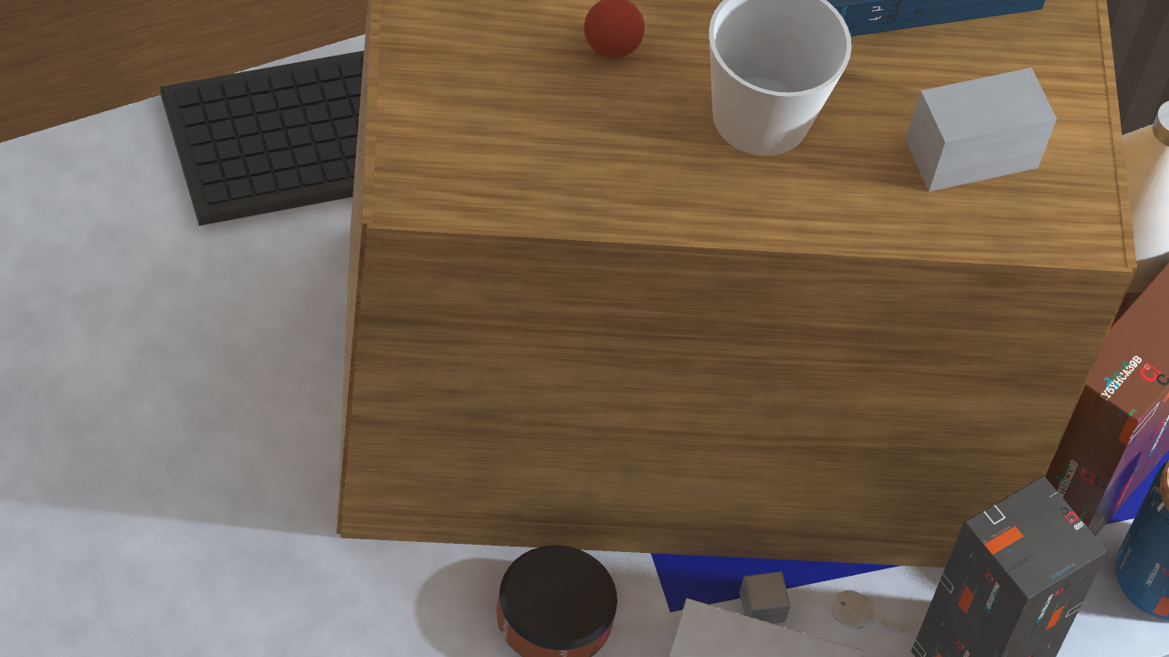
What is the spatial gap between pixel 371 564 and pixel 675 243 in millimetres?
435

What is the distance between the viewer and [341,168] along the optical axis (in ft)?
8.323

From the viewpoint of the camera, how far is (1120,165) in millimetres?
2134

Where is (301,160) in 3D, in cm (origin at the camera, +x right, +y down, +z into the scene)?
(-22.0, -13.1, 253.7)

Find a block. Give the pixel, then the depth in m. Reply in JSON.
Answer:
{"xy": [765, 597], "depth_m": 2.355}

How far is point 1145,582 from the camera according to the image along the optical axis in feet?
7.813

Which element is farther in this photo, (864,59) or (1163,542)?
(1163,542)

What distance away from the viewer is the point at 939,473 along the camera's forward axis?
2.301 metres

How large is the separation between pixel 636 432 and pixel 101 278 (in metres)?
0.475

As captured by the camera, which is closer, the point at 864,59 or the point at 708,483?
the point at 864,59

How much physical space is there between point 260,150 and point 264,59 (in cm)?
93.3

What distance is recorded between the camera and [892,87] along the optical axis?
7.054ft

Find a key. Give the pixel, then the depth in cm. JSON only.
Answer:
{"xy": [860, 612], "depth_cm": 238.5}

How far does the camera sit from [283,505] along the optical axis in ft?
7.835

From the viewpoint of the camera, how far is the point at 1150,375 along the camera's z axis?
2.275 m

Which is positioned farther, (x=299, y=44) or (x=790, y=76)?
(x=299, y=44)

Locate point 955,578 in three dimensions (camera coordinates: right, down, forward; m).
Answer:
(0.258, 0.174, 2.263)

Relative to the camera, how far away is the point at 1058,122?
84.58 inches

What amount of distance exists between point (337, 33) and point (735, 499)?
1.289 meters
